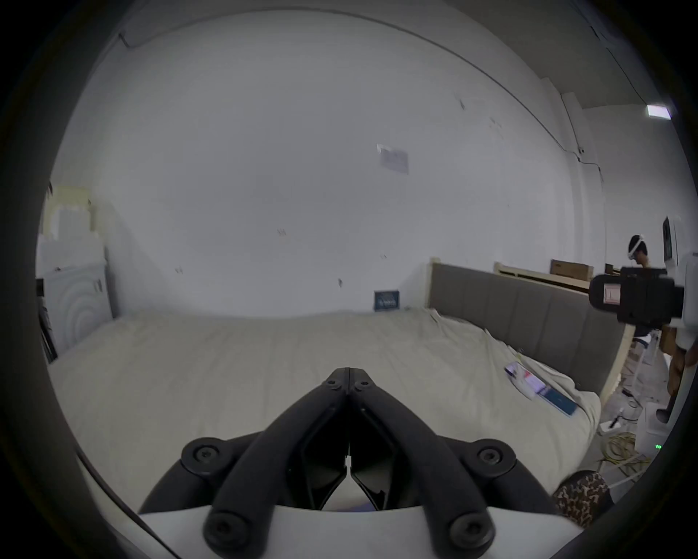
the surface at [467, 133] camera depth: 4.2 ft
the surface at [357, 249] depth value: 4.0 ft
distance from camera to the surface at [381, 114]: 3.6 ft
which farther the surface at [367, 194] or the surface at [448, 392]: The surface at [367, 194]
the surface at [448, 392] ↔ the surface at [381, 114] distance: 5.1 ft
